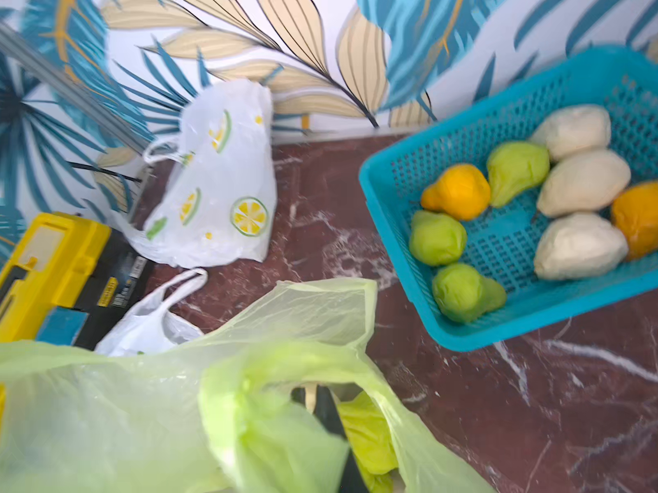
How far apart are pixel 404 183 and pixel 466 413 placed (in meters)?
0.309

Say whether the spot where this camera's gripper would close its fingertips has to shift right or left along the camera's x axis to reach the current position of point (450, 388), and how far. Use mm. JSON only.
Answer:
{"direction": "right", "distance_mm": 166}

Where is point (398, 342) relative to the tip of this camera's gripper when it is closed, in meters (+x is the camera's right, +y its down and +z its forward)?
(0.107, 0.082, 0.323)

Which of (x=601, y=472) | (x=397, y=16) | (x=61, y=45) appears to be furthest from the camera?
(x=61, y=45)

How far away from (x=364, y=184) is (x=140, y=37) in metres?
0.490

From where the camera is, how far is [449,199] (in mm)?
408

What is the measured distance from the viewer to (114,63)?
0.536 meters

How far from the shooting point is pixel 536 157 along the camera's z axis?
1.280ft

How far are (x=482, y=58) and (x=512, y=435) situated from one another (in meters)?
0.489

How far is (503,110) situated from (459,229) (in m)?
0.174

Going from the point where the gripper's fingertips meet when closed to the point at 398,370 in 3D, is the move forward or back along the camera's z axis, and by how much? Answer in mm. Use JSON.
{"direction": "forward", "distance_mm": 310}

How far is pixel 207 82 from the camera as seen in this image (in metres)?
0.547

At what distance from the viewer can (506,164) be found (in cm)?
40.3

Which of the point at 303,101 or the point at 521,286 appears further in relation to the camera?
the point at 303,101

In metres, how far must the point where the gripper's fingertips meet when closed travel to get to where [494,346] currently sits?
0.375

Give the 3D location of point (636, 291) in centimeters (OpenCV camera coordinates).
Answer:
(28.5, 3.9, 28.3)

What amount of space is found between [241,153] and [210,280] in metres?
0.247

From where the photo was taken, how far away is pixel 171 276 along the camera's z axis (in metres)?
0.580

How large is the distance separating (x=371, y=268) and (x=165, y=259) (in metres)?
0.397

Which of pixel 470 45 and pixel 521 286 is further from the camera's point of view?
pixel 470 45

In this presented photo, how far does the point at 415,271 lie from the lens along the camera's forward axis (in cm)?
39.0

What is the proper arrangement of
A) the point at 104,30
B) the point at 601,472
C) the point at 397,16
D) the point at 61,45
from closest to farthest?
the point at 601,472 → the point at 397,16 → the point at 104,30 → the point at 61,45

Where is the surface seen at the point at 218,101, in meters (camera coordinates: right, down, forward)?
(-0.206, -0.251, 0.495)

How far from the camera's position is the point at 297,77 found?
512 millimetres

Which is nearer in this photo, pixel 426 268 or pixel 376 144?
pixel 426 268

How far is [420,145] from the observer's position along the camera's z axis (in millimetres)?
409

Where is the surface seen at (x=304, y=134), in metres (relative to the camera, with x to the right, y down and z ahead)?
(-0.058, -0.239, 0.626)
